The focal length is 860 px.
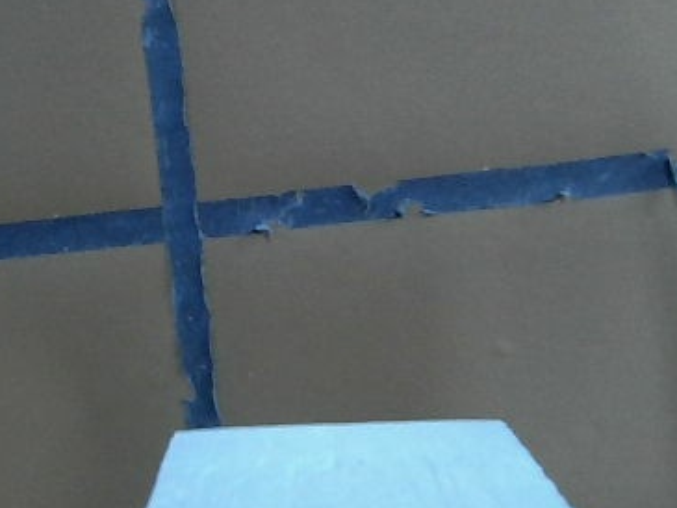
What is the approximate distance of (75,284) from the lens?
231 mm

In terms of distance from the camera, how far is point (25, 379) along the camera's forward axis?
23.4 centimetres

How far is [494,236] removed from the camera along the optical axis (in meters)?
0.222

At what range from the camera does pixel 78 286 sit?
0.759 feet

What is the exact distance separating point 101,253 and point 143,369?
0.111 feet

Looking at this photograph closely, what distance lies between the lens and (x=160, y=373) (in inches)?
9.08

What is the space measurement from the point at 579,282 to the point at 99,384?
5.08 inches

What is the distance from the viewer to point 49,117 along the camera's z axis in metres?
0.230

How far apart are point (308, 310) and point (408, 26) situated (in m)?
0.079

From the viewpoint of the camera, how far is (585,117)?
0.219m

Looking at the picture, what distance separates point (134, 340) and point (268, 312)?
37 millimetres

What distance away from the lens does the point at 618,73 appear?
0.218 m

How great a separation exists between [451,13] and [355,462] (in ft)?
0.432

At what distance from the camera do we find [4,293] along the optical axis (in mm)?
233

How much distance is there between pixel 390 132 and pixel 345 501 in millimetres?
123

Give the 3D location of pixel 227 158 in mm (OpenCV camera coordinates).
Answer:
(-30, -25, 226)

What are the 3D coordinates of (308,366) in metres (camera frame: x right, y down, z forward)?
(-0.008, 0.029, 0.228)

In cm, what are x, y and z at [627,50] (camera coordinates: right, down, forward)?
(7.2, -5.1, 21.8)
